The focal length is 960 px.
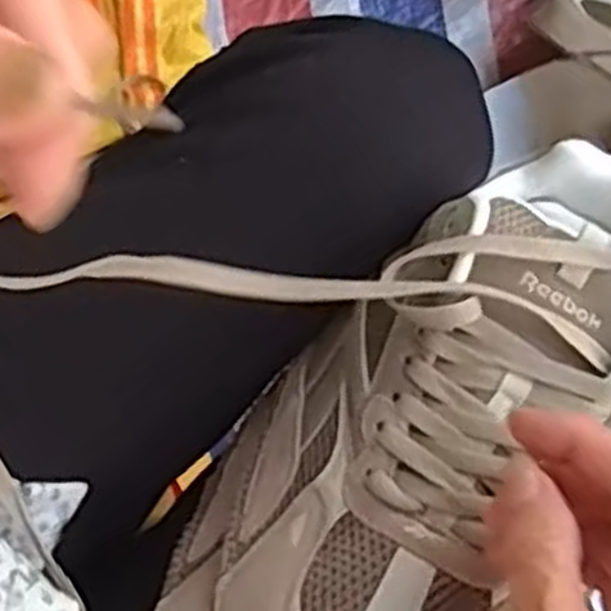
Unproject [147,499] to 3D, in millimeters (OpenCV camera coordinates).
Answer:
(-74, 89, 461)

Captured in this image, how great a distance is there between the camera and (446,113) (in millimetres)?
397

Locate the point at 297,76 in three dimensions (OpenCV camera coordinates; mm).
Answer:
(-3, -95, 391)

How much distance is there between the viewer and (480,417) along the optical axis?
0.35 m

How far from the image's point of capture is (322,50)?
0.40 meters

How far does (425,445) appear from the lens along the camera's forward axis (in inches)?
13.79

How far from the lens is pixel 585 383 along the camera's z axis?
348mm

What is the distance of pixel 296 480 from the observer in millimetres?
369

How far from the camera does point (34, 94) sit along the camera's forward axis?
16.3 cm

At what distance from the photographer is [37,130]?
16.7cm

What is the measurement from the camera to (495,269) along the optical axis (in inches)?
13.99

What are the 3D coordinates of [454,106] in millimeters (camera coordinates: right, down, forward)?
(63, -85, 401)
